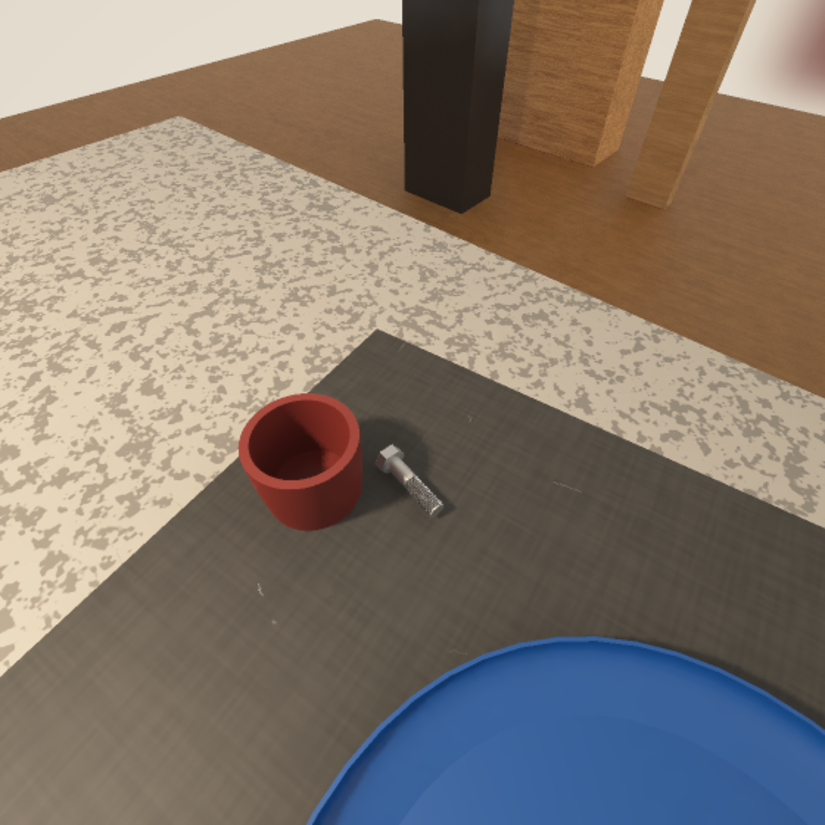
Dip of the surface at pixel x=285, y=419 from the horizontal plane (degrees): 88 degrees
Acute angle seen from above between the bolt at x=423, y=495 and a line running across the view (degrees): 51 degrees
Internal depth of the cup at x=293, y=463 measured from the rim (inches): 1.7 in
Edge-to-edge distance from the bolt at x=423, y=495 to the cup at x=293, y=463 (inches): 0.3 in
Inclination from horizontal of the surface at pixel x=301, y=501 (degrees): 88 degrees
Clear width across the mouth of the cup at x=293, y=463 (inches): 2.0 in
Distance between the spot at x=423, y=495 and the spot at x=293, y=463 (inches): 3.2 in
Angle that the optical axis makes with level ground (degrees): 50 degrees
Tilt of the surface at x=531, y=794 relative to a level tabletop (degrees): 0 degrees
